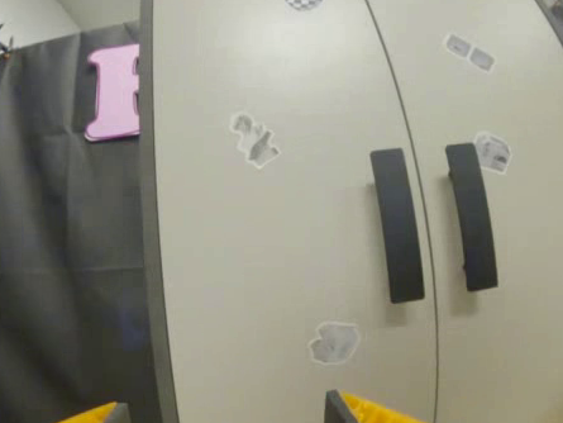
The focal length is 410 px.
[request] How far from the surface at (368, 31) is the shoe cabinet at (286, 247) (cm)? Roughly is fine.
[reply] 24 cm or so.
[request] Let me check the distance from the surface at (239, 19) to the surface at (219, 165). Measure in cm. Roughly is fine.
[reply] The distance is about 17 cm.
[request] Determine whether the surface at (244, 407) is located at a distance greater than 20 cm from the camera. Answer yes or no.
[reply] Yes
